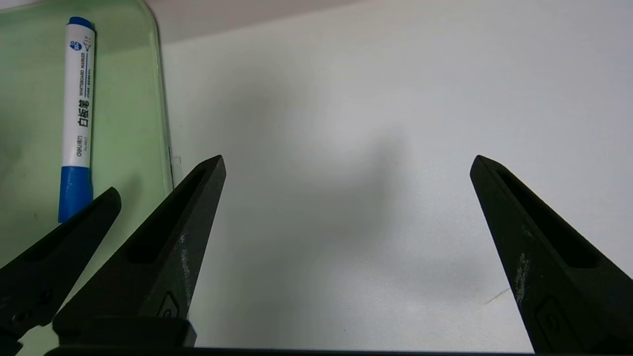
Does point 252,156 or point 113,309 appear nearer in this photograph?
point 113,309

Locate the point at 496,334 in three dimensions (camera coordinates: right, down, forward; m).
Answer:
(0.108, 0.093, 0.195)

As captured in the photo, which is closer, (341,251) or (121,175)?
(341,251)

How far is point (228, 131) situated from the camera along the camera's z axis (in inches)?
9.06

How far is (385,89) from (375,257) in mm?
115

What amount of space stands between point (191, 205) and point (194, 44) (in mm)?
193

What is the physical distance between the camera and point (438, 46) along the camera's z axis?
0.225 metres

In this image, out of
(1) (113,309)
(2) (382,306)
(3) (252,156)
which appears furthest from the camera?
(3) (252,156)

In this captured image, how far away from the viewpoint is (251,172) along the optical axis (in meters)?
0.224

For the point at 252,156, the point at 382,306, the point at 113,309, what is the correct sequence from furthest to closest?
the point at 252,156, the point at 382,306, the point at 113,309

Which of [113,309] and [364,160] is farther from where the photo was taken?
[364,160]

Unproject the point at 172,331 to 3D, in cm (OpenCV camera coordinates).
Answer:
(-2.8, 2.8, 6.1)

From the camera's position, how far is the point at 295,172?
0.221 metres

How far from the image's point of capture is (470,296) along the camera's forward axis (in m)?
0.199

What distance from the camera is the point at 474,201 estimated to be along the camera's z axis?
207mm

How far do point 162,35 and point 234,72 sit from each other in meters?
0.068

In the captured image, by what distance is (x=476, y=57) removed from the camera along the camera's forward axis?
0.727 ft

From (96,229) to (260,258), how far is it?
0.339 feet

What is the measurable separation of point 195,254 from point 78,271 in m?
0.140

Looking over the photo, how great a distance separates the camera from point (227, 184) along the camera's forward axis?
8.82 inches

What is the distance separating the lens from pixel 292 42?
0.236 m

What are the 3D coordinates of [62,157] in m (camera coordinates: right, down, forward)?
(-0.177, -0.017, 0.221)

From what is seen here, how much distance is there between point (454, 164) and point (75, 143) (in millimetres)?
258
